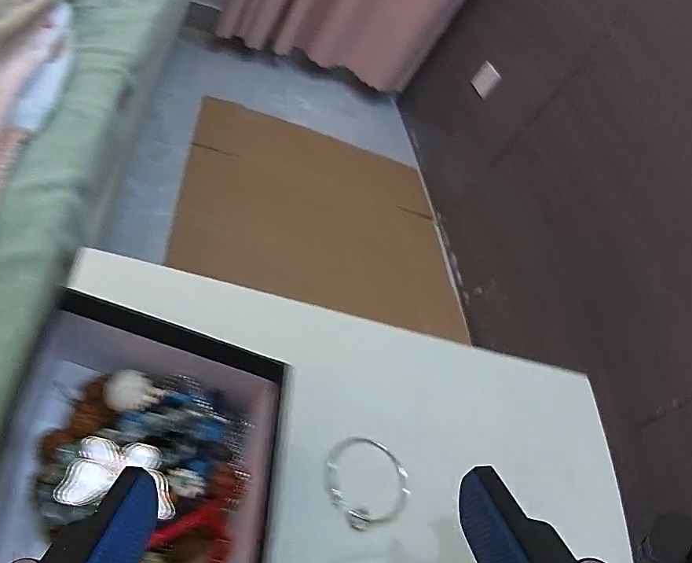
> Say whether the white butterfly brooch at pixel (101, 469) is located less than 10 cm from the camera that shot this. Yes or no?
no
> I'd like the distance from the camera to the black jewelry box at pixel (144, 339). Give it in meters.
Close to 0.19 m.
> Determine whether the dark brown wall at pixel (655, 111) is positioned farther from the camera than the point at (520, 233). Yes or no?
no
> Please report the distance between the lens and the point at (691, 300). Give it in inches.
25 in.
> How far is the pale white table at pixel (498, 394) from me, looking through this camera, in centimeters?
Approximately 35 cm.
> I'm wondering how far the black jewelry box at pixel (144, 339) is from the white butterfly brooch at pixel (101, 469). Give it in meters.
About 0.06 m, straight-line.
